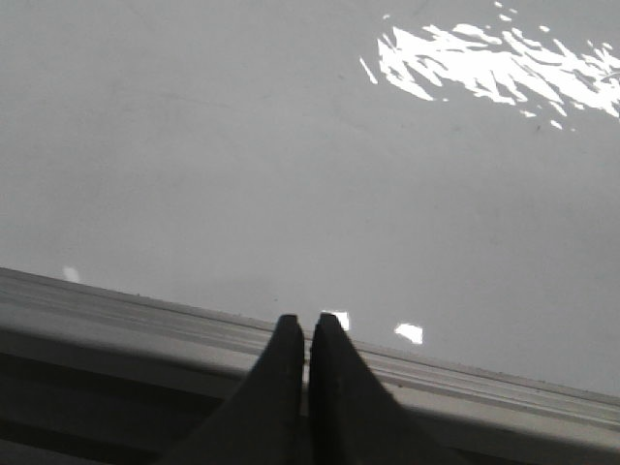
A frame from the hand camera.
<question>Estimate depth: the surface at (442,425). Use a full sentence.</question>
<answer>The camera is separated from the surface at (442,425) by 15.1 centimeters.</answer>
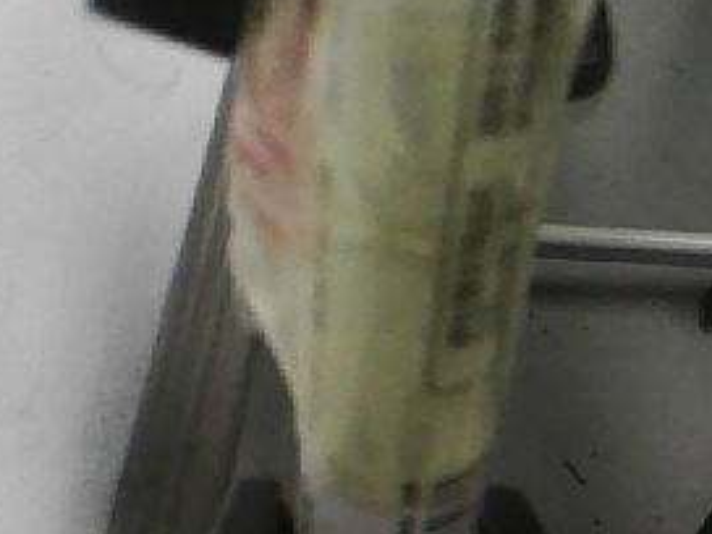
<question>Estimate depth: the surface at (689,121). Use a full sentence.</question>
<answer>The camera is separated from the surface at (689,121) by 131.2 centimeters.</answer>
